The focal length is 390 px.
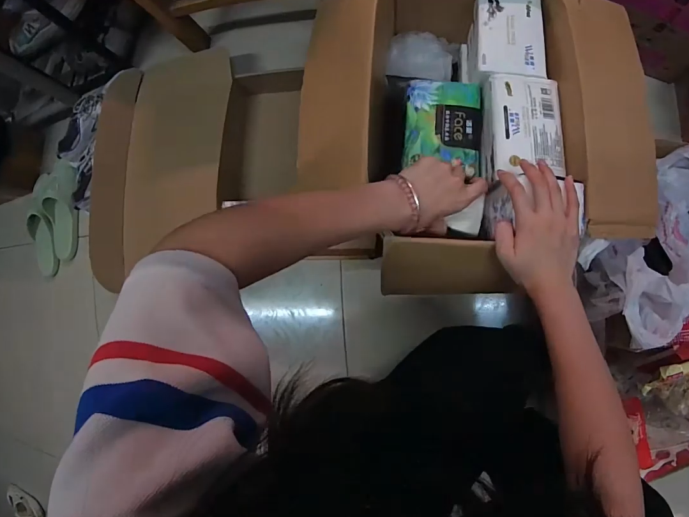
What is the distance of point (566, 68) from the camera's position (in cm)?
38.8

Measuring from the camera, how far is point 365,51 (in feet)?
1.300

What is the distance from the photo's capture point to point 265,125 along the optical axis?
0.668 meters

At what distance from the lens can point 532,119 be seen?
0.406m

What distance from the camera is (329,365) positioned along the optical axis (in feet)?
2.246

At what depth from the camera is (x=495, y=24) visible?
1.366 feet

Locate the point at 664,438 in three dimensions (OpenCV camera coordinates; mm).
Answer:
(467, 283, 402)

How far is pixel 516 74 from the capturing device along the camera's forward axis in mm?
412

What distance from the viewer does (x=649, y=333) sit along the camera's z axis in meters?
0.333

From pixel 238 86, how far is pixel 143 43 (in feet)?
1.113

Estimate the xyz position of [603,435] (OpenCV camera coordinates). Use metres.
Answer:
(0.180, 0.132, 0.217)

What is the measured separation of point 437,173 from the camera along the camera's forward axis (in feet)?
1.283

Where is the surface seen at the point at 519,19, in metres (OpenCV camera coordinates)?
(0.209, -0.319, 0.408)
